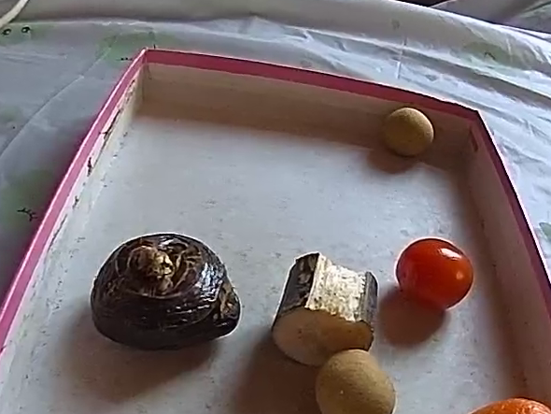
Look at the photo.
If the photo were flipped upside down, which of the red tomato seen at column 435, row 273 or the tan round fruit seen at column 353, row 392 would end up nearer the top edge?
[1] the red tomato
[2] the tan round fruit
2
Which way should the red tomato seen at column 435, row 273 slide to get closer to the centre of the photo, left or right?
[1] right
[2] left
2
